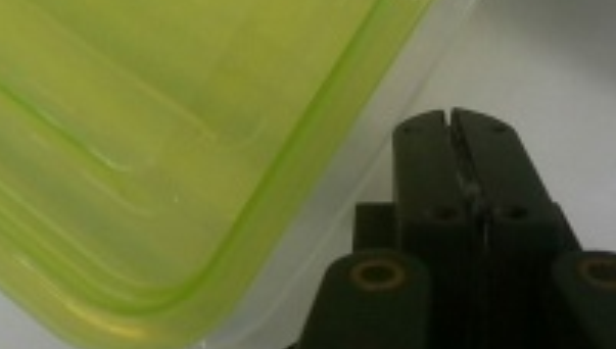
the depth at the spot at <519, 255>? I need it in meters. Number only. 0.075
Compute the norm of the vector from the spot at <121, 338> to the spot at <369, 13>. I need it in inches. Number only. 3.7
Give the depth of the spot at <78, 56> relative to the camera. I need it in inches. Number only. 6.6
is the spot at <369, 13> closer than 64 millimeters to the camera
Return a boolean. False
